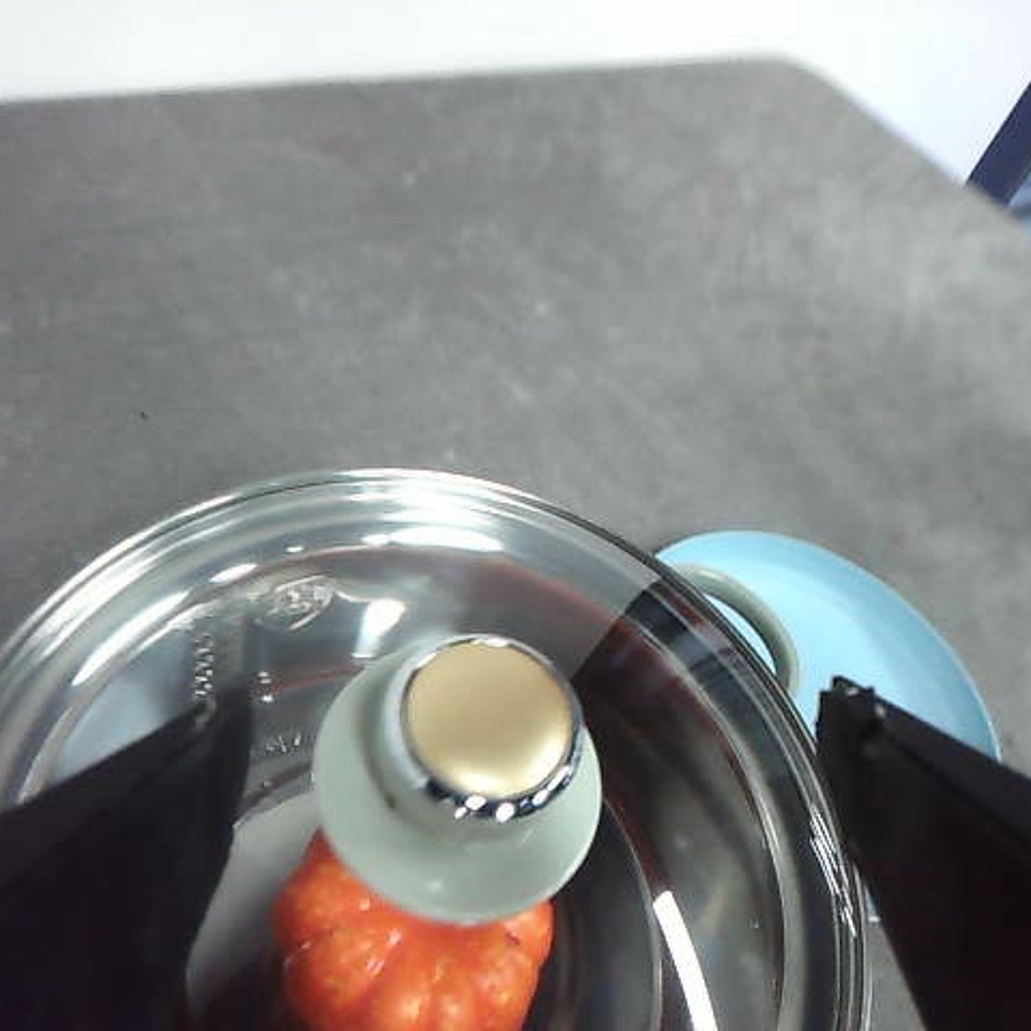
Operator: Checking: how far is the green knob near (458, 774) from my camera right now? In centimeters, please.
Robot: 20.9
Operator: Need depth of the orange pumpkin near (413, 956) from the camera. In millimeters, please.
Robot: 249
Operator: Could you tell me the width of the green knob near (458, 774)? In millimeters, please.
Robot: 64
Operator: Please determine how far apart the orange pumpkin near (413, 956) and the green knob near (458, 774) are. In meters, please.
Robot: 0.071
